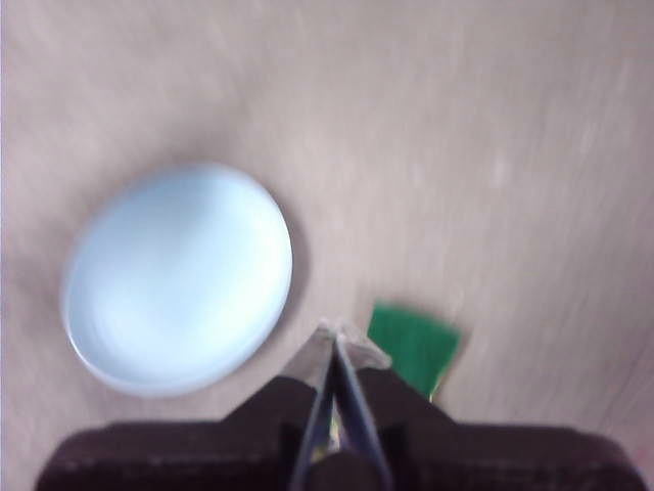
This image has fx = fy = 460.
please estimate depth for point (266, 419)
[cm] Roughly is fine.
8 centimeters.
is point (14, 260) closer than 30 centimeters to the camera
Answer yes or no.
No.
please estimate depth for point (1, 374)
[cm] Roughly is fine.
40 centimeters.
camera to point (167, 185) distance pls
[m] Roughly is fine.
0.44 meters.
